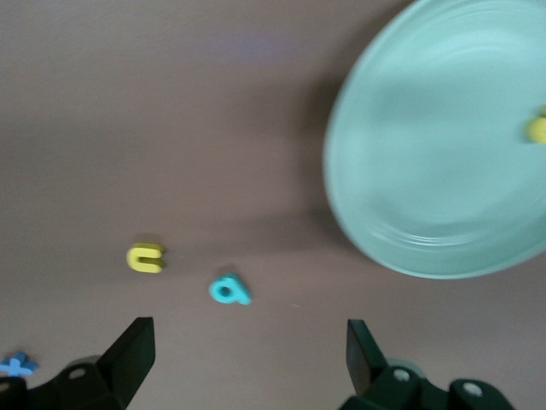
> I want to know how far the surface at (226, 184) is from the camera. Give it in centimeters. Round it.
About 24 centimeters
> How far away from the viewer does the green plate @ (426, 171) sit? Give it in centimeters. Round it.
About 23 centimeters
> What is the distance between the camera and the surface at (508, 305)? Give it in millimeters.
About 298 millimeters
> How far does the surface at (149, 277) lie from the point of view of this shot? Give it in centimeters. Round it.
About 27 centimeters
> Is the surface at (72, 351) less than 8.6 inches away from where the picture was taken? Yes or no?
No
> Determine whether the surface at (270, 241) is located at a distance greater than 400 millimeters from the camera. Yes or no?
No
